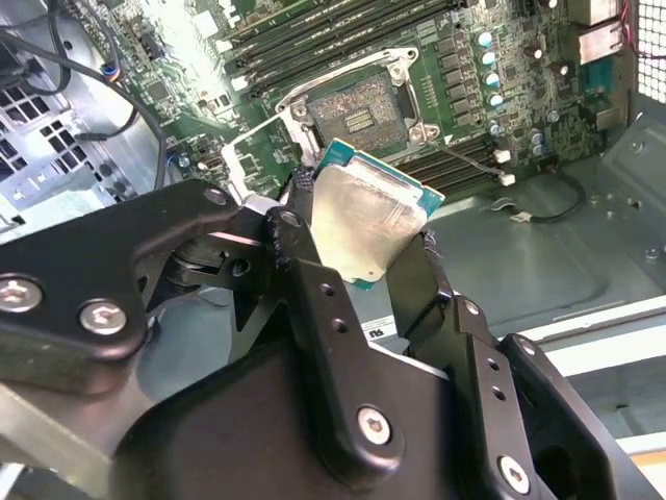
Range to the cpu seen at [367, 209]? A rough figure will do. 143 millimetres
Which is the closer of the two, pixel [511, 309] or pixel [354, 164]? Pixel [354, 164]
Camera-to-pixel [533, 134] range? A rough figure will do. 294 millimetres
What's the camera's distance to pixel [142, 54]? A rough figure will do. 271 millimetres
depth of pixel [219, 73]
A rough figure will do. 277 millimetres
camera to pixel [175, 63] distance pls
A rough figure will do. 274 millimetres
In this photo, does pixel [132, 16] lie less than 150 millimetres from the point the shot was taken from? True or false? False
